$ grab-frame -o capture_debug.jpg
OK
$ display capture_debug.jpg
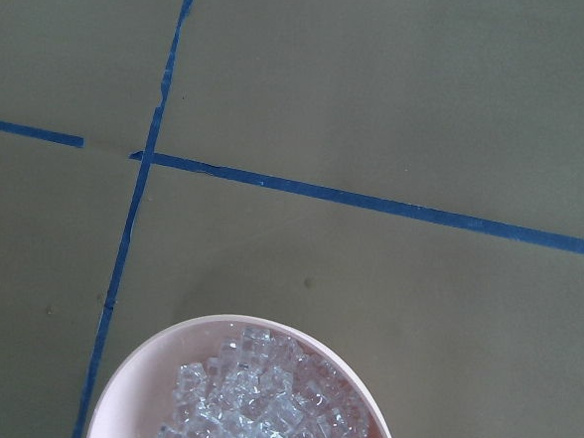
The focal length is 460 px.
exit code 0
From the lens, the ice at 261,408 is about 12.6in away.
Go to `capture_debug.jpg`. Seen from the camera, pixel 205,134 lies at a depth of 15.9in.
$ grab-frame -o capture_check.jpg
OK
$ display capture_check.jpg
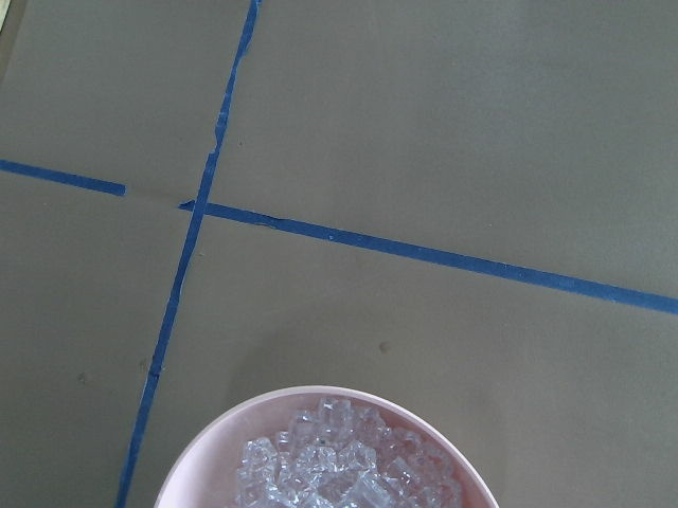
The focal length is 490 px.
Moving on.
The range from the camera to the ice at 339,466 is 12.1in.
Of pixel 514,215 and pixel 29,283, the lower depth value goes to pixel 514,215.
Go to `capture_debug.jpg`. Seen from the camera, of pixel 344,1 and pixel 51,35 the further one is pixel 51,35.
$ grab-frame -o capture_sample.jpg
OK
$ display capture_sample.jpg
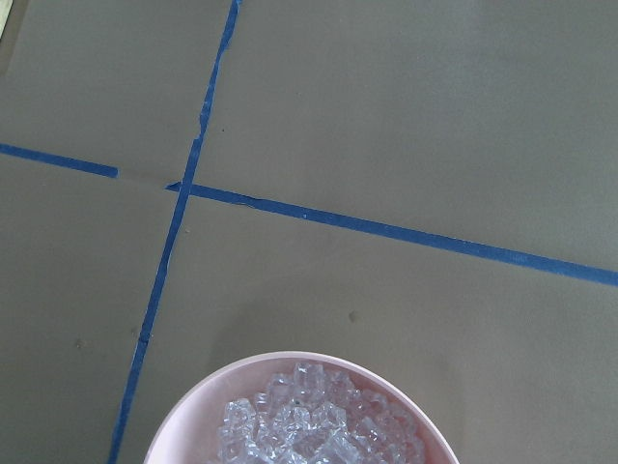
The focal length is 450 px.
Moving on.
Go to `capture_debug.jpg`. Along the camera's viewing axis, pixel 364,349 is 13.7in out.
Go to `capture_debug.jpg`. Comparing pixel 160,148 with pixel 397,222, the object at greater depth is pixel 160,148.
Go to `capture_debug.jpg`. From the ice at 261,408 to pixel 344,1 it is 12.7in.
